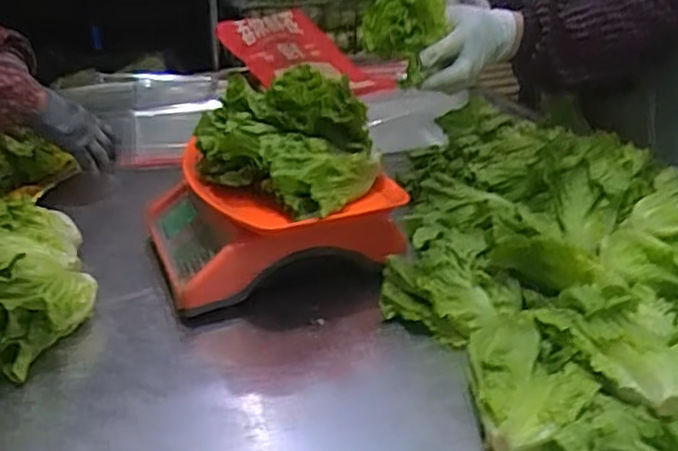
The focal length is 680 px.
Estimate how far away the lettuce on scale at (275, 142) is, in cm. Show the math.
Endpoints: (195, 142), (372, 142)
Actual span ≈ 21.7 cm
Span in pixels = 372 - 195 = 177 px
Depth = focal length · actual span / span in pixels = 680 · 21.7 / 177 = 83.4 cm
